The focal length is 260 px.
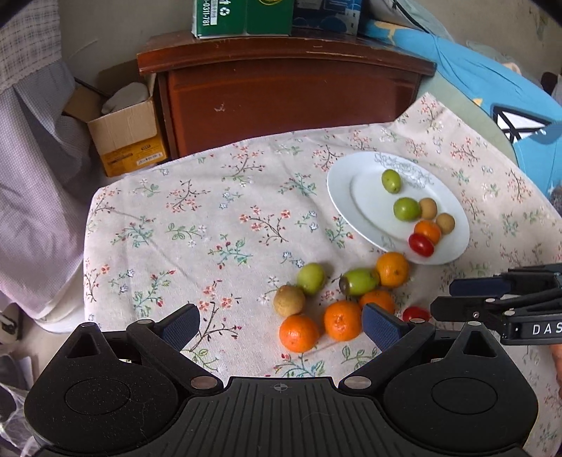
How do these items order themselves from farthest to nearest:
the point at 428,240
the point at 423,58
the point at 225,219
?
the point at 423,58 > the point at 225,219 > the point at 428,240

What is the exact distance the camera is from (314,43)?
26.2 cm

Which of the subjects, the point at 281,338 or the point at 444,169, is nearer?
the point at 281,338

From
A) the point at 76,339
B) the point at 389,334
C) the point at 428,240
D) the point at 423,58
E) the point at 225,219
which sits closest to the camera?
the point at 76,339

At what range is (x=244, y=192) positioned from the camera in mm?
306

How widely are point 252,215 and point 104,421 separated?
0.258 meters

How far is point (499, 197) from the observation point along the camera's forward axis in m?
0.321

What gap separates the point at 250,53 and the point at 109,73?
0.503m

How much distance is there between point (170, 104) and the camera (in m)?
0.281

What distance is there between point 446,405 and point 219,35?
348 millimetres

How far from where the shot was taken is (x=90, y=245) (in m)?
0.240

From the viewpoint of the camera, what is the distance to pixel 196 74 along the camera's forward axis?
0.842ft

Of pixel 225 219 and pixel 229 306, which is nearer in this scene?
pixel 229 306

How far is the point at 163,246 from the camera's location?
25.0 cm

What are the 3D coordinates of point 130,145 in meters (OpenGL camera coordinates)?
(-0.280, 0.180, -0.401)

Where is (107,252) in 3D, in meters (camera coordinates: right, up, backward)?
(-0.185, -0.010, -0.235)

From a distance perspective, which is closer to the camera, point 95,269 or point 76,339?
point 76,339

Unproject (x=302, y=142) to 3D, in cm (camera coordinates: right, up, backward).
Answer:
(3.1, 14.9, -37.1)

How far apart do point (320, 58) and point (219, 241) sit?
270 mm

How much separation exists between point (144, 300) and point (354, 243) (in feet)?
0.706

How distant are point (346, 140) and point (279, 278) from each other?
0.287 meters

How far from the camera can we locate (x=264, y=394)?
2.22 inches

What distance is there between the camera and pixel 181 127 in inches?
12.03
